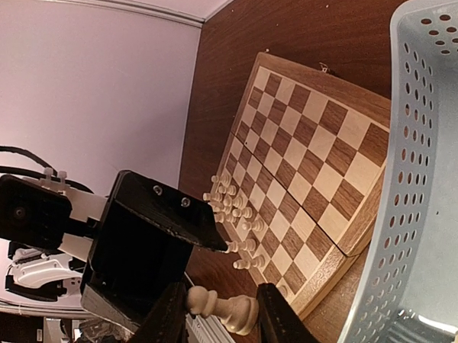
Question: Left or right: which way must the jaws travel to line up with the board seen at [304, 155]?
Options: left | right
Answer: right

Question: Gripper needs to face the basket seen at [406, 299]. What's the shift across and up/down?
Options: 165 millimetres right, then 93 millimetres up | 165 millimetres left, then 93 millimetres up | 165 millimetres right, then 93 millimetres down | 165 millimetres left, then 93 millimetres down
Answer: 165 millimetres right, then 93 millimetres down

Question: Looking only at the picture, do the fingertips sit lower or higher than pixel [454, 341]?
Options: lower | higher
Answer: higher

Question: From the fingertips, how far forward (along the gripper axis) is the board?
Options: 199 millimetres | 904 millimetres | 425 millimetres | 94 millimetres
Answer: 199 millimetres

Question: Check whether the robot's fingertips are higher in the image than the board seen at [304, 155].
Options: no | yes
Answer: no

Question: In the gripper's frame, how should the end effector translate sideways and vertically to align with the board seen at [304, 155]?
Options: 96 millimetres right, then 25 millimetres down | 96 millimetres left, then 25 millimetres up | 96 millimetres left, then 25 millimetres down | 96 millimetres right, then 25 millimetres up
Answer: 96 millimetres right, then 25 millimetres down

